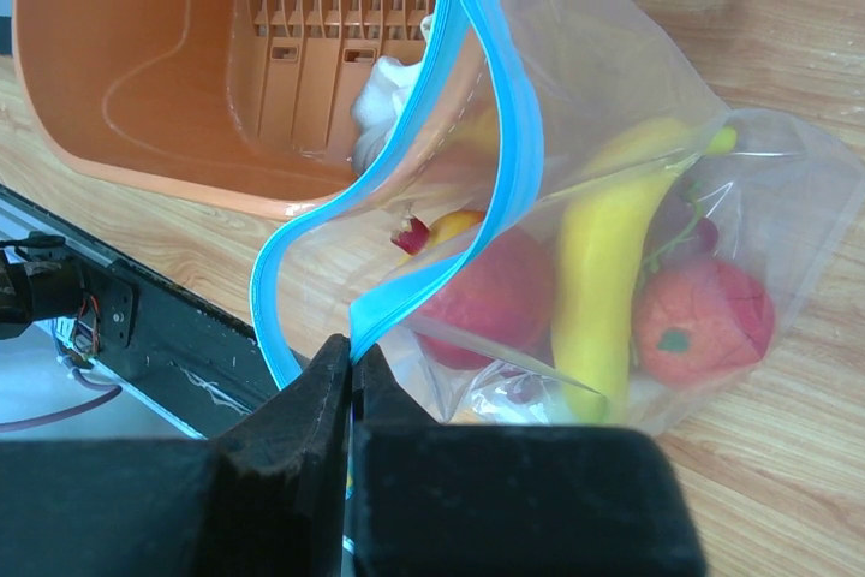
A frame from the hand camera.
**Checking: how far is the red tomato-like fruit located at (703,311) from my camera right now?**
26.0 centimetres

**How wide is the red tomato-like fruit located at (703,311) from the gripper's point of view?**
7.0 centimetres

